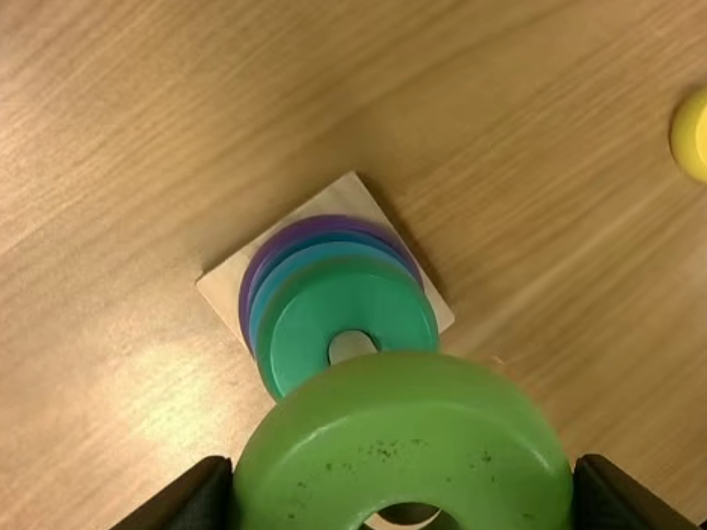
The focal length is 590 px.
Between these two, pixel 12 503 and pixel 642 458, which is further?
pixel 642 458

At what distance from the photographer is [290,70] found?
0.27 metres

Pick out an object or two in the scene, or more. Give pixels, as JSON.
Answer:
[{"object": "peg", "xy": [351, 345]}, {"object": "dark green ring", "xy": [307, 308]}, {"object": "light green ring", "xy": [290, 477]}, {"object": "purple ring", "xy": [246, 293]}]

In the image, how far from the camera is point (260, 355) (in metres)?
0.19

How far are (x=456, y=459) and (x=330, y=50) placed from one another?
22.7 cm

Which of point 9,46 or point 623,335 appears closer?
point 9,46

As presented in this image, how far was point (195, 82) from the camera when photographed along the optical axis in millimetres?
261

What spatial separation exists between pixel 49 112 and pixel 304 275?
0.15 m

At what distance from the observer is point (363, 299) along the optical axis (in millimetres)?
182

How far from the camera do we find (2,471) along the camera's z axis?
27.4 cm

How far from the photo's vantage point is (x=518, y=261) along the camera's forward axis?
29.2cm

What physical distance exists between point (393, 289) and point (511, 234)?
12.6cm

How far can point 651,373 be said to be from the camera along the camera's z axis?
31.0cm

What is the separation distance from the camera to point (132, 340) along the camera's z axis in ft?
0.90

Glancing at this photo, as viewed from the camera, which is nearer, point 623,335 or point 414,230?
point 414,230

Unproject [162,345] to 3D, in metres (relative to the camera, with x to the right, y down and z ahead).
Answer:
(-0.087, 0.037, 0.275)

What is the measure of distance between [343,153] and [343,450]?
0.697 ft

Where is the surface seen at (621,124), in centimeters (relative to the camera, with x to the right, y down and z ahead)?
(13.4, -7.1, 28.9)
